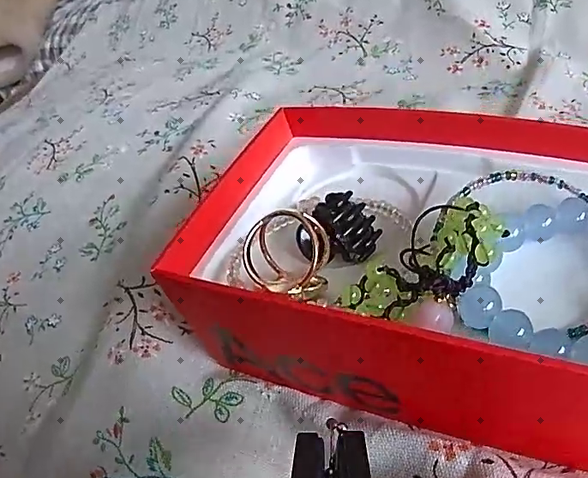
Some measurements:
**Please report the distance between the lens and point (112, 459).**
About 17.9 cm.

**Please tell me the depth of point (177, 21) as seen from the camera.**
About 51.7 cm.

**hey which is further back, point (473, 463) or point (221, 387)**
Point (221, 387).

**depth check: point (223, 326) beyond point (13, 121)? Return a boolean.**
False

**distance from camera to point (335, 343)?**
About 14.1 cm.

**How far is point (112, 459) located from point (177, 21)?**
About 46.4 cm.

